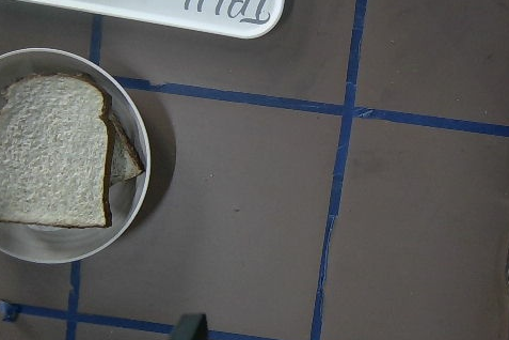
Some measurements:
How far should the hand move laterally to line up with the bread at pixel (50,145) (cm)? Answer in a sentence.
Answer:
Laterally, the bread at pixel (50,145) lies away from the gripper tips by 25.1 centimeters left.
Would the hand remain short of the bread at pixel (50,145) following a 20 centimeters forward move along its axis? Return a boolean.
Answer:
True
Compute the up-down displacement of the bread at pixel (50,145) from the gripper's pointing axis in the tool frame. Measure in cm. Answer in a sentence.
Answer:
To line the gripper up with the bread at pixel (50,145) in its own frame, it must move 2.4 centimeters up.
